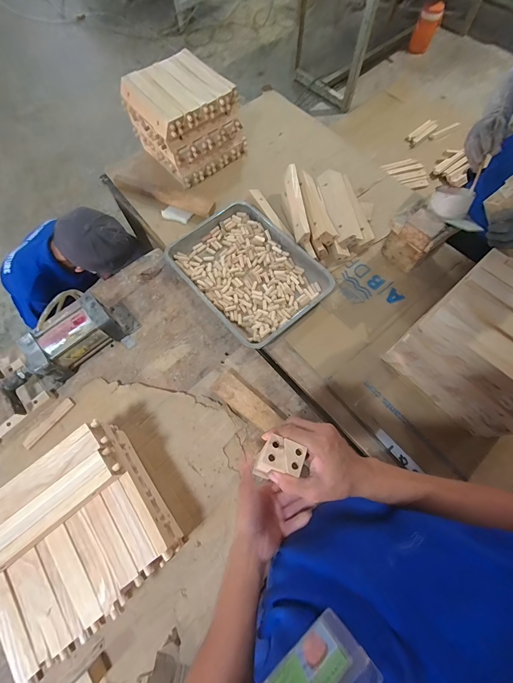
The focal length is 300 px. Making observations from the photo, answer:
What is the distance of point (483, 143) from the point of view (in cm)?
60.6

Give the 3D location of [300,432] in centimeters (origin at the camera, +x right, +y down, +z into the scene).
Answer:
(6.0, 12.5, 40.5)

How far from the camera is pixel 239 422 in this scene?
659mm

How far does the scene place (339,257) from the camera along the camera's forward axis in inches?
31.68

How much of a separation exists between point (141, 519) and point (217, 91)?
102.2 cm

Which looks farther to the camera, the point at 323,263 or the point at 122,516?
the point at 323,263

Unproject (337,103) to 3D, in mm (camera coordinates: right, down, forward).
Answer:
(608, -1781, 2206)

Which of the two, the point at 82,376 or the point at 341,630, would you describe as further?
the point at 82,376

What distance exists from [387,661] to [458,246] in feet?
3.104

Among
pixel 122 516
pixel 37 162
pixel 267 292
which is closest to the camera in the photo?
pixel 122 516

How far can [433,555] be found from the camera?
0.876 ft

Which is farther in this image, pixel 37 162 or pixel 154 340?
pixel 37 162

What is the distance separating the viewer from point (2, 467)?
0.636m

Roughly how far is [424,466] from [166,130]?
1037 mm

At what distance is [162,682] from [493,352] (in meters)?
0.757

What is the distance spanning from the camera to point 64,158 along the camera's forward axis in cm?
208.3

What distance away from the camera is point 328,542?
37.2 centimetres

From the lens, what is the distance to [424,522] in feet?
1.089

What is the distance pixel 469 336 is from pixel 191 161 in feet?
2.782

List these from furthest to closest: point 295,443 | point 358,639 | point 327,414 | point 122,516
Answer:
point 327,414 → point 122,516 → point 295,443 → point 358,639

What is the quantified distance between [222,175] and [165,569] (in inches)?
40.90

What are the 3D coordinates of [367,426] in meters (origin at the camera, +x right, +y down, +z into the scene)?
(0.250, 0.191, 0.666)

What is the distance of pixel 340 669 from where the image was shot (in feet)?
0.694
